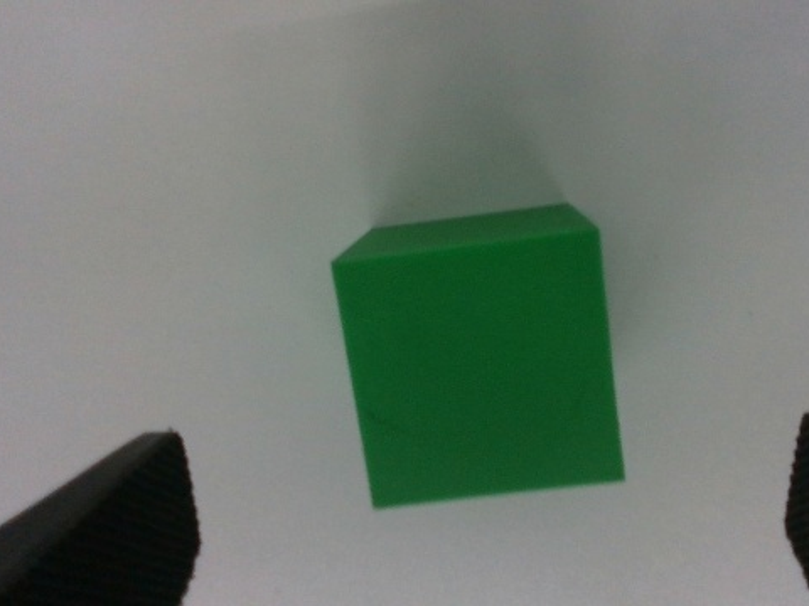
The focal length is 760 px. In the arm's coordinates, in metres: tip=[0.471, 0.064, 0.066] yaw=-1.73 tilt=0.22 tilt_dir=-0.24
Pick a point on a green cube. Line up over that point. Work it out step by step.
Green cube: pixel (474, 308)
Spot straight below the gripper: (493, 462)
Error right in the image ≈ -0.004 m
Error up in the image ≈ 0.029 m
Image right, in the arm's axes = (cos(yaw), sin(yaw)) = (cos(-1.73), sin(-1.73)) = (-0.159, -0.987)
Image up, in the arm's axes = (-sin(yaw), cos(yaw)) = (0.987, -0.159)
Move = error right × image right + error up × image up = -0.004 × (-0.159, -0.987) + 0.029 × (0.987, -0.159) = (0.029, -0.001) m
Goal = tip + move = (0.471, 0.064) + (0.029, -0.001) = (0.500, 0.063) m
Length of the move = √(0.029² + (-0.001)²) = 0.029 m
Lined up already (within 0.02 m)? 0.029 ≥ 0.02, so no
